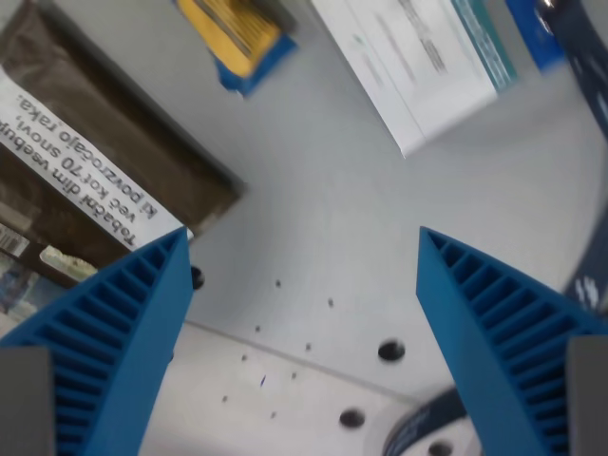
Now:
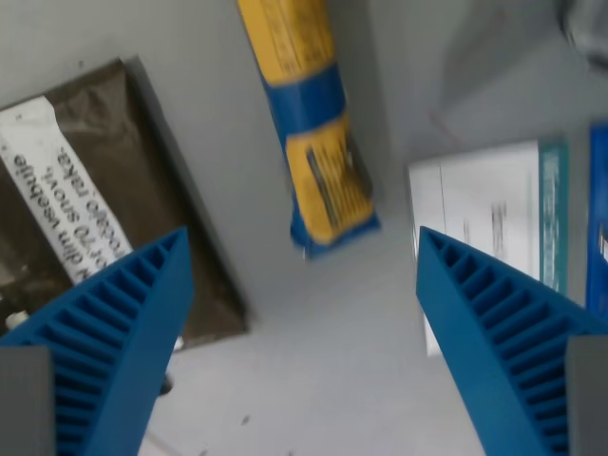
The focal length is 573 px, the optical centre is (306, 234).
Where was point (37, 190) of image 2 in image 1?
[20, 141]
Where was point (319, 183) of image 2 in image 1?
[217, 22]
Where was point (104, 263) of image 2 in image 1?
[98, 184]
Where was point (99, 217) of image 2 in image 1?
[74, 143]
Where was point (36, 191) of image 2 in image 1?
[19, 142]
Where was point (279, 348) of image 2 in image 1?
[274, 205]
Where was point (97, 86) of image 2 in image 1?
[21, 29]
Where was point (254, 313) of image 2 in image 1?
[238, 180]
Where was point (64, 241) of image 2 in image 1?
[59, 177]
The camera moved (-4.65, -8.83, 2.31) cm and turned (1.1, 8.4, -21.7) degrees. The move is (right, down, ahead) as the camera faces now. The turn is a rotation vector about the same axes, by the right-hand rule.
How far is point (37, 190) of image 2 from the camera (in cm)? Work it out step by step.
In image 1: (20, 141)
Lens distortion: small
Without the rotation = (20, 141) rotated by (-1.1, -8.4, 21.7) degrees = (-31, 21)
Shift in y = 21 - 190 = -169 px
Pixels from centre = 21 - 234 = -213 px
Depth = (focal length * move down - pixels from centre * move ahead) / shift = (573 * (-8.83) - (-213) * 2.31) / (-169) = (-5059.59 - (-492.03)) / (-169) = -4567.56 / (-169) = 27.0 cm
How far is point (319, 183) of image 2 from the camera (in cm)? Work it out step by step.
In image 1: (217, 22)
Lens distortion: small
Without the rotation = (217, 22) rotated by (-1.1, -8.4, 21.7) degrees = (217, -5)
Shift in y = -5 - 183 = -188 px
Pixels from centre = -5 - 234 = -239 px
Depth = (focal length * move down - pixels from centre * move ahead) / shift = (573 * (-8.83) - (-239) * 2.31) / (-188) = (-5059.59 - (-552.09)) / (-188) = -4507.5 / (-188) = 24.0 cm
